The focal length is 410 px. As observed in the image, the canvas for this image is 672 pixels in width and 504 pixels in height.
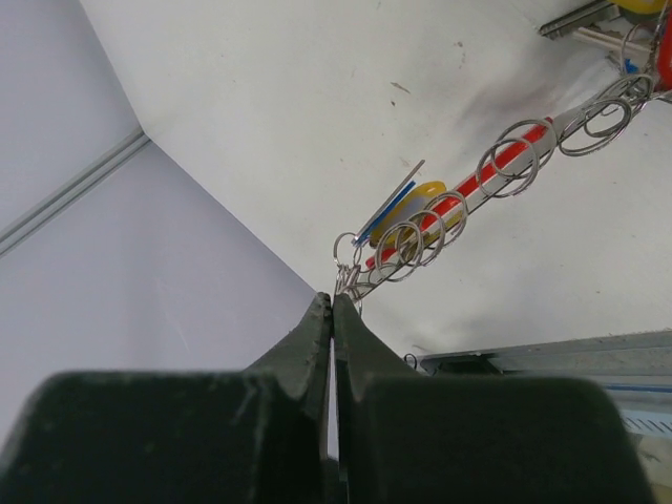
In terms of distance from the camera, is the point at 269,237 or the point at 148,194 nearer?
the point at 269,237

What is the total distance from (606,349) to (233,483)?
371 mm

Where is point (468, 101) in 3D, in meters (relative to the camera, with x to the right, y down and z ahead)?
(0.077, -0.090, 0.238)

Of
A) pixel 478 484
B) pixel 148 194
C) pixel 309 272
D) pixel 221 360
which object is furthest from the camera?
pixel 148 194

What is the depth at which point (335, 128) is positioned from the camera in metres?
0.355

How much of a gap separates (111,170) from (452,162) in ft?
2.753

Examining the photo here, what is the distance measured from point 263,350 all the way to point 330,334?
0.767 metres

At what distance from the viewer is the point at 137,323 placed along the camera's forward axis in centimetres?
81.4

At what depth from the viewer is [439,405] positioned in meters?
0.033

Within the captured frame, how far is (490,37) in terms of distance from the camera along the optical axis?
0.657ft

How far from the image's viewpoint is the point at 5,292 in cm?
78.6

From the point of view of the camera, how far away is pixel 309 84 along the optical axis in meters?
0.334

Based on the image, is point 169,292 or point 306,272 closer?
point 306,272

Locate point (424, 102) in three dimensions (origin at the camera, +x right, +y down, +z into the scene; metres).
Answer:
(0.056, -0.098, 0.262)

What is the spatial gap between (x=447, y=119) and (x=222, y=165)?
1.574 ft

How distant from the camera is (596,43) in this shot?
17.1cm

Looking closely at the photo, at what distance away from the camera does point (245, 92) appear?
42.2 cm

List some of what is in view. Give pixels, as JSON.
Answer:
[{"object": "yellow tag", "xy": [425, 200]}]
